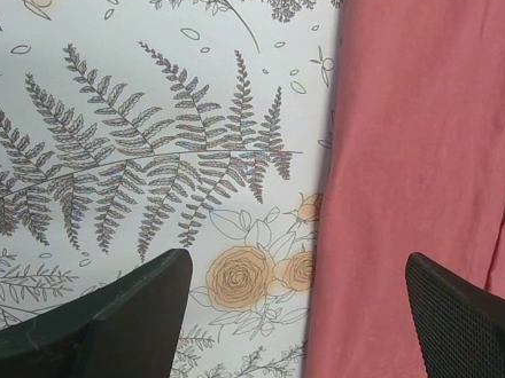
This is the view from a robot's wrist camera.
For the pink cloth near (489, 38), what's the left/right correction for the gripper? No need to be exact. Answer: Roughly 12 cm to the right.
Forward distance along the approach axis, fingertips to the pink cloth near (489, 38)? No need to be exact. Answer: The pink cloth near (489, 38): 18 cm.
